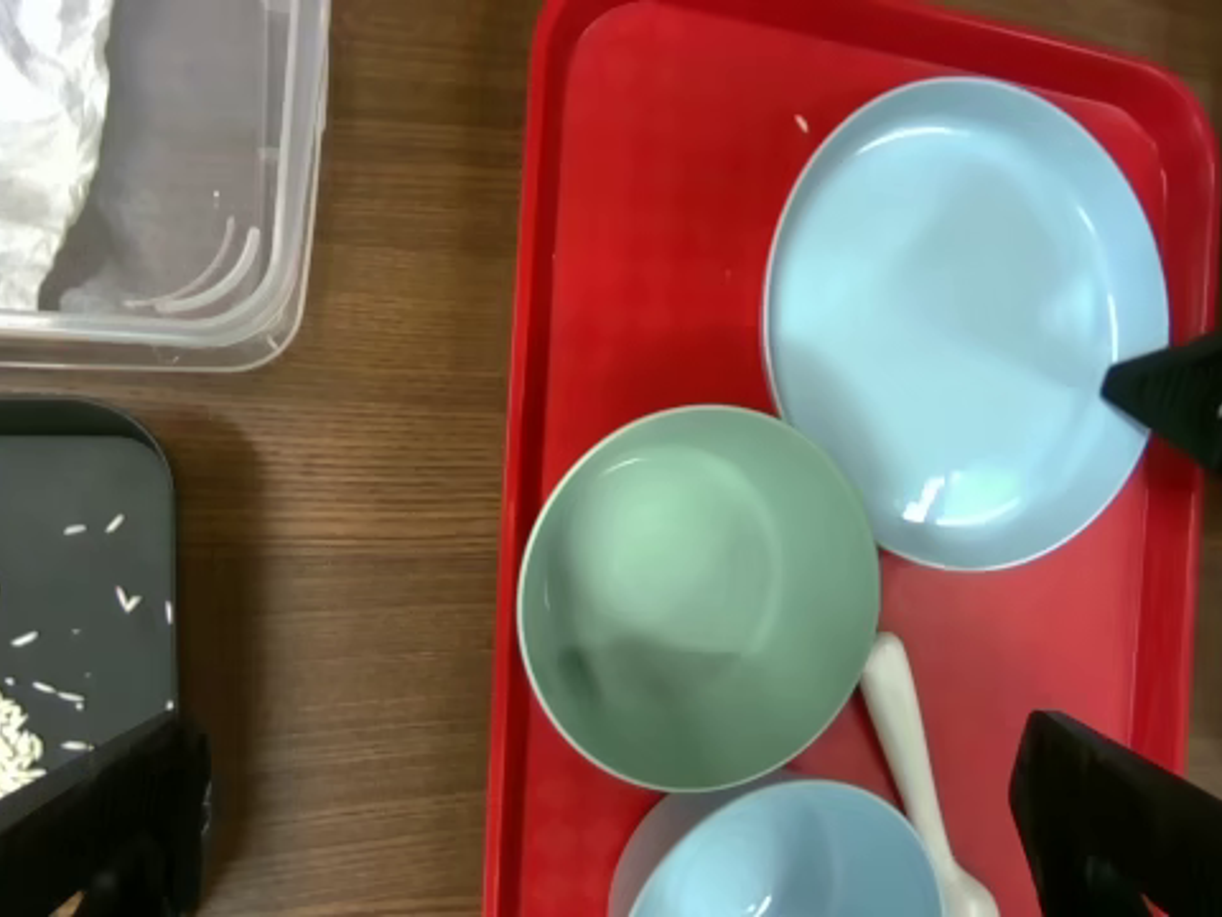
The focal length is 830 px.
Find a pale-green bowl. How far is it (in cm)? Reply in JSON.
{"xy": [701, 561], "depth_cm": 29.9}
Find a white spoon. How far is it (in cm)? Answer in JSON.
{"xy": [887, 678], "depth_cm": 31.3}
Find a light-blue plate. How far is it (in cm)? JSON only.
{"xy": [966, 289], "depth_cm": 32.5}
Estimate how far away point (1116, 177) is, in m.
0.33
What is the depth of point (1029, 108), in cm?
31.2
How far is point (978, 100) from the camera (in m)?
0.31
